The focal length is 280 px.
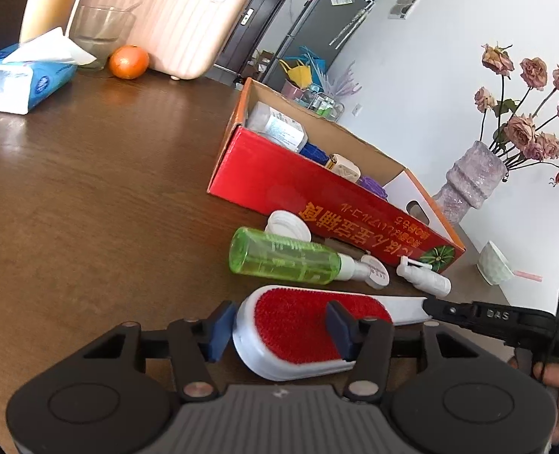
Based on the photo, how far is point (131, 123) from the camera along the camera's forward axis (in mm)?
270

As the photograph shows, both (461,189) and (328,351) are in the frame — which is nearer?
(328,351)

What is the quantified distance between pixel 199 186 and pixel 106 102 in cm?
18.5

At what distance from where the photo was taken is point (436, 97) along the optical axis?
1128 millimetres

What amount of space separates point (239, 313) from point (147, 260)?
0.07m

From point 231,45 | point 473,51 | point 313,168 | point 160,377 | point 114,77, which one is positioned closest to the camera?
point 160,377

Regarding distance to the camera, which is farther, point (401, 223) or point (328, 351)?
point (401, 223)

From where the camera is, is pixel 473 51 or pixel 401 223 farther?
pixel 473 51

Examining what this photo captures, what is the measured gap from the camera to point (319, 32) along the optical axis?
240.2 cm

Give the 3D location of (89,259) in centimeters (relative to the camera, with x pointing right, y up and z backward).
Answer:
(-11.6, -1.9, -14.3)

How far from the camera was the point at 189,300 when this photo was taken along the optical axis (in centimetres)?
16.3

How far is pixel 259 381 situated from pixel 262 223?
144mm

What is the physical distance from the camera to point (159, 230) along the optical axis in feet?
0.62

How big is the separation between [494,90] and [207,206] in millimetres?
1229

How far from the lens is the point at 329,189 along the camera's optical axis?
0.810 ft

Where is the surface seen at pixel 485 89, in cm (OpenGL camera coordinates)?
(53.5, 36.6, -52.3)

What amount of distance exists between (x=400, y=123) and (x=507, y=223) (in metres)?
0.88

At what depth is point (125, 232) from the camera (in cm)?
17.2

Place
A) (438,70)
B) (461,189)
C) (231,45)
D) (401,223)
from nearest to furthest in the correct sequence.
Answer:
(401,223) → (461,189) → (438,70) → (231,45)

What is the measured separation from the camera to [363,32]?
2189 mm

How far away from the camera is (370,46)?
6.395 ft

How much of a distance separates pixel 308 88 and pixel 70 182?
7.678ft

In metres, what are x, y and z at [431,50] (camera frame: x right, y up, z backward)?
(0.873, 1.031, -1.220)
